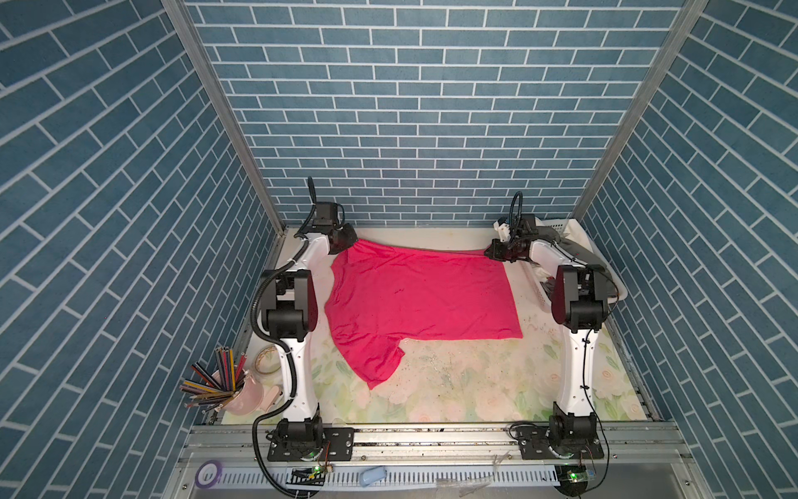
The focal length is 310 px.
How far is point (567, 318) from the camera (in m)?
0.633
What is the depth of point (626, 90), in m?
0.870
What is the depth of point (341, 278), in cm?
106.8
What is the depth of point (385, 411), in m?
0.806
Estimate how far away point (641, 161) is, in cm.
90.1
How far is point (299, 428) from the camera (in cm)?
65.0
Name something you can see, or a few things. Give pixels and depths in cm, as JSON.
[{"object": "aluminium mounting rail", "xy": [627, 444], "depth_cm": 77.2}]
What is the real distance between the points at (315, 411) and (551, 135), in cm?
101.3
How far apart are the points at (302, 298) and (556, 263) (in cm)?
55.0
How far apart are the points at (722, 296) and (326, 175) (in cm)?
112.7
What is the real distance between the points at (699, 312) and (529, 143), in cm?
64.0
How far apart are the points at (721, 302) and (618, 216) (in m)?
0.404
